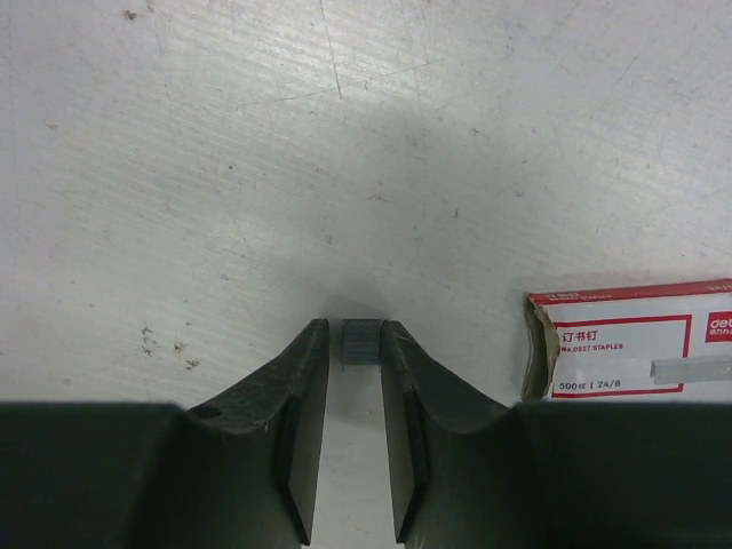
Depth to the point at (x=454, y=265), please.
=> The z-distance from the camera to the point at (x=454, y=265) is 0.144 meters.
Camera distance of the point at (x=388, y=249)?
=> As far as I can tell, the point at (x=388, y=249) is 0.143 meters from the camera.
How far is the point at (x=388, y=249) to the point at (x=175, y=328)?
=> In the real scene, the point at (x=388, y=249) and the point at (x=175, y=328) are separated by 0.076 meters, point to point.
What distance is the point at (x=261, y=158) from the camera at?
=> Along the camera's viewing axis, the point at (x=261, y=158) is 0.135 meters out.
